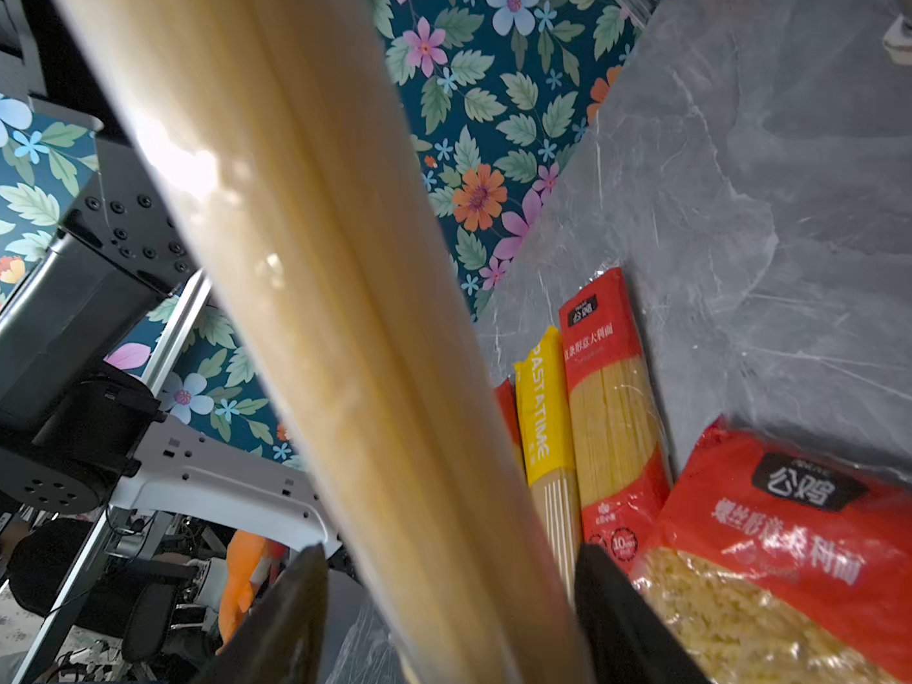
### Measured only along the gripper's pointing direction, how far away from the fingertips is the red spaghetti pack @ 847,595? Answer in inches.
2.2 in.

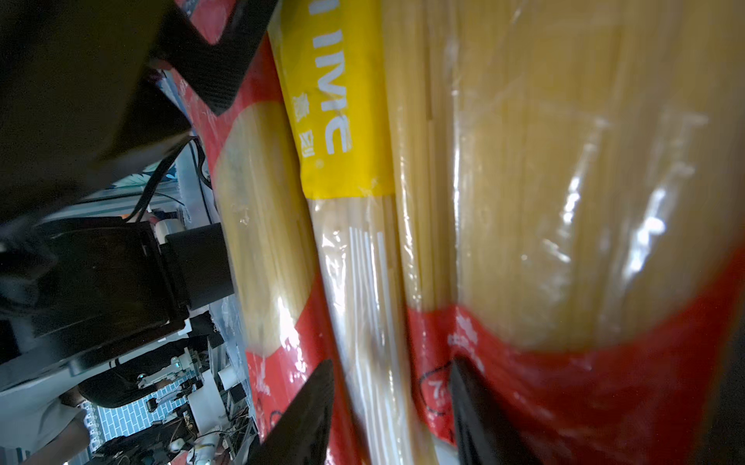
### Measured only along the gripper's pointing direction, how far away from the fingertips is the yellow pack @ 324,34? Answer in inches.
1.4 in.

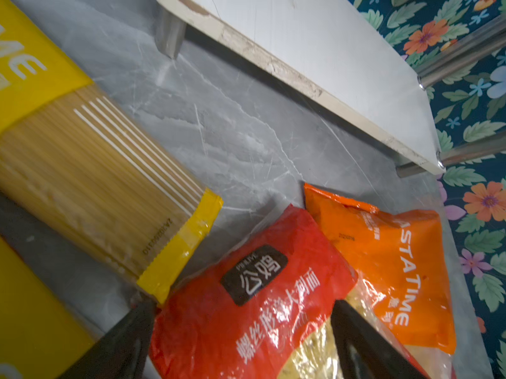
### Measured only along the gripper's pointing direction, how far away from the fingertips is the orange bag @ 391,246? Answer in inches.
4.7 in.

